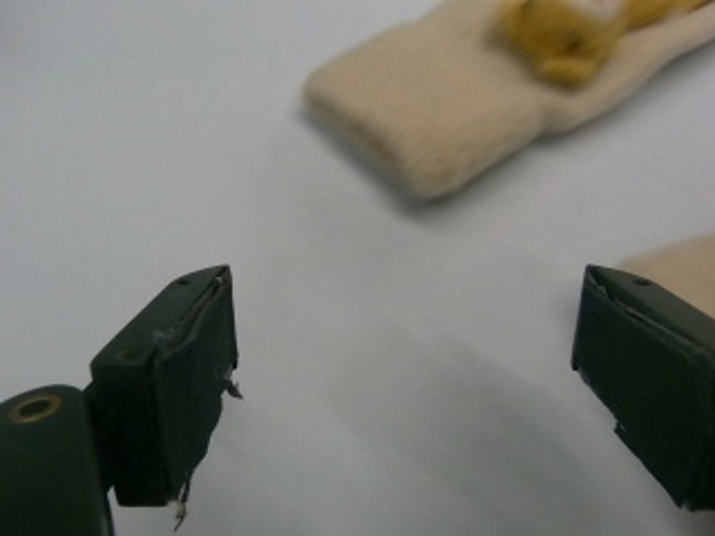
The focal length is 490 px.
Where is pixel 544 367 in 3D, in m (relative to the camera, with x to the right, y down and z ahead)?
(0.050, 0.027, 0.130)

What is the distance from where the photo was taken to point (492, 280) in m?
0.145

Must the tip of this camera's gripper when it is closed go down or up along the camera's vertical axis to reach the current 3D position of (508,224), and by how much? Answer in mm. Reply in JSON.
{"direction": "up", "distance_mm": 20}

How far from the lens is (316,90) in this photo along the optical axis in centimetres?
17.2

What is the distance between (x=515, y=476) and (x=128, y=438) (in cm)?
9.0

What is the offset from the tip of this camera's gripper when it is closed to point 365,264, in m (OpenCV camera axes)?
(-0.008, -0.007, 0.038)

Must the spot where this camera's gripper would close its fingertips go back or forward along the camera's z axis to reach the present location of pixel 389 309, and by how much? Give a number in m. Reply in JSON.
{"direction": "forward", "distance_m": 0.030}

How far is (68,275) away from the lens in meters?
0.156

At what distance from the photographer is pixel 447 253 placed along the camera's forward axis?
0.494 feet

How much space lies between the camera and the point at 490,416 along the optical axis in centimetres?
12.4

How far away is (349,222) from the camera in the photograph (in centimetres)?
15.9

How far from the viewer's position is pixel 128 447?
6.7 cm

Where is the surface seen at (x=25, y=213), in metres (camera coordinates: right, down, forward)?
(-0.117, -0.019, 0.171)

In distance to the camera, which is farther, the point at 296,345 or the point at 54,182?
the point at 54,182

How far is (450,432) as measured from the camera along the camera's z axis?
0.123 m

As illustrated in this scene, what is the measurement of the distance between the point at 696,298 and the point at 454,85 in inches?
3.76

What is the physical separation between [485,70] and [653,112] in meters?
0.066

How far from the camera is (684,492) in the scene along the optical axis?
69 millimetres

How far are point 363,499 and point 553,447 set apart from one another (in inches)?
1.91

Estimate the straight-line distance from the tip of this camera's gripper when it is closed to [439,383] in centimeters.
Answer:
3.2

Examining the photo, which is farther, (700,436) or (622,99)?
(622,99)

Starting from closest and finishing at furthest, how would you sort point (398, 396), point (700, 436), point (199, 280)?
1. point (700, 436)
2. point (199, 280)
3. point (398, 396)

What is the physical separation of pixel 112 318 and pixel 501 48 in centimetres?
16.0

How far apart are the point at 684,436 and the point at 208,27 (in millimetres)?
233

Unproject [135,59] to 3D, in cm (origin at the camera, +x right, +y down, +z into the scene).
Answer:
(-9.7, -9.2, 21.2)

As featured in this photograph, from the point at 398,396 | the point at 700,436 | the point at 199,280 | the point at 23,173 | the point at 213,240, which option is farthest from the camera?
the point at 23,173
